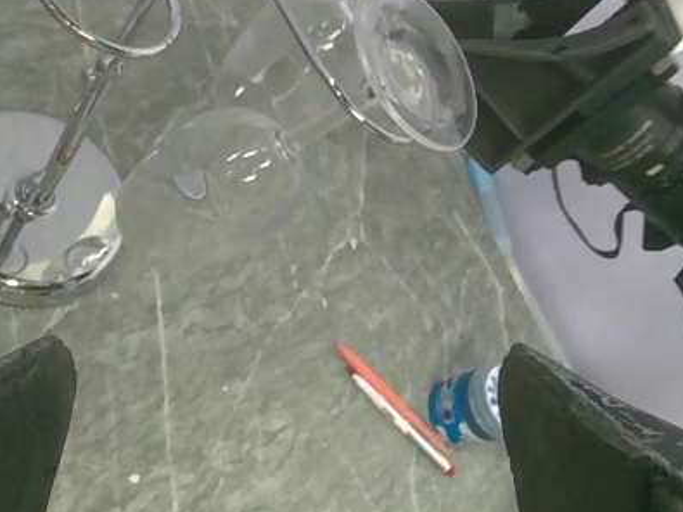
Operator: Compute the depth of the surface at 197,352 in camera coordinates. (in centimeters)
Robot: About 56.2 centimeters from the camera.
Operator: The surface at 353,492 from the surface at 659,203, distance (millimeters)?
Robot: They're about 337 millimeters apart.
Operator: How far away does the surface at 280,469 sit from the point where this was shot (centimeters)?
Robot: I'd say 56.7 centimeters.
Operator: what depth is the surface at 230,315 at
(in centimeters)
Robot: Maybe 59.1 centimeters.
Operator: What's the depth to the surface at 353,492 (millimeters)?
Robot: The depth is 597 millimeters.
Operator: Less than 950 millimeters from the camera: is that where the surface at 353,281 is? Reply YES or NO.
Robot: YES.
